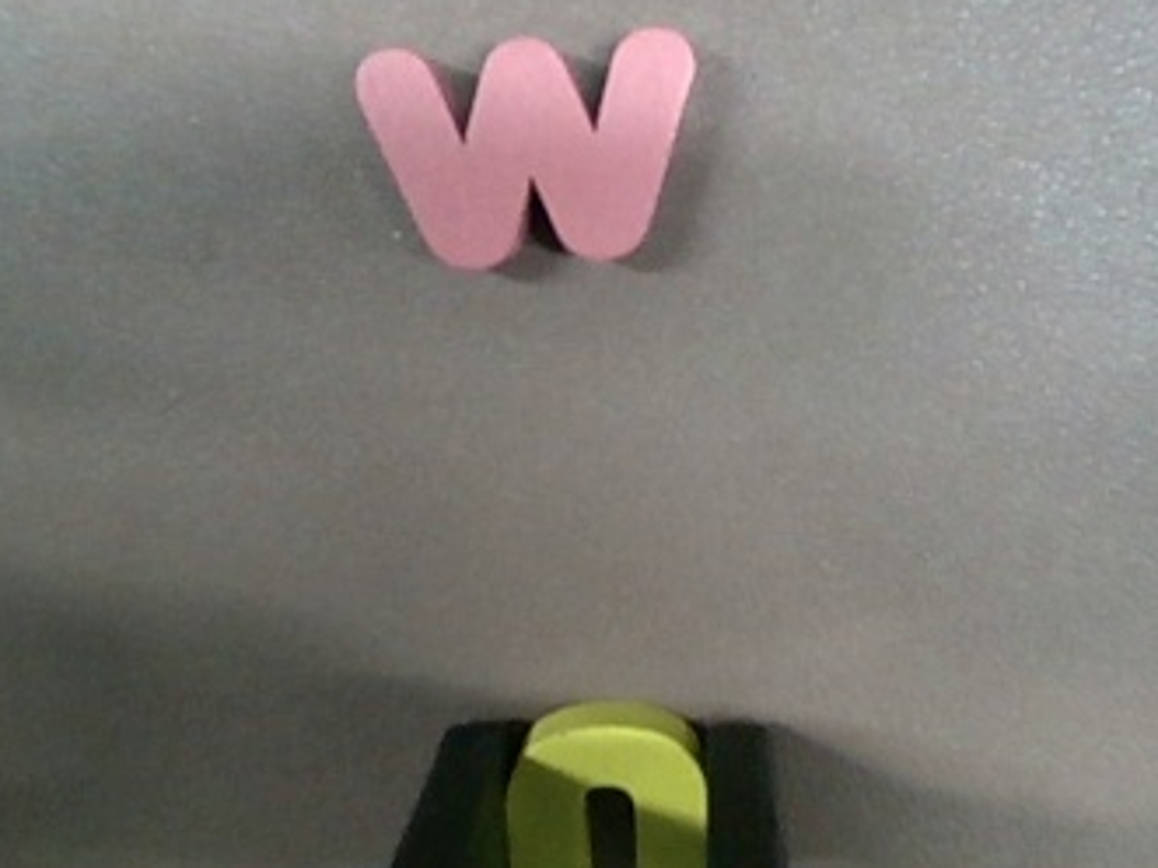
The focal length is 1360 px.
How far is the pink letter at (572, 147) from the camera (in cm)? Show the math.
Actual size ≈ 3.0 cm
Endpoints: (391, 162), (674, 140)
Size in the image = √((674 - 391)² + (162 - 140)²) = 284 px
Distance = focal length × actual size / size in the image = 1360 × 3.0 / 284 = 14.4 cm
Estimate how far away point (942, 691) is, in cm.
15.6
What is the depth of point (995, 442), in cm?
15.3
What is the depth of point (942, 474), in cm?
15.4
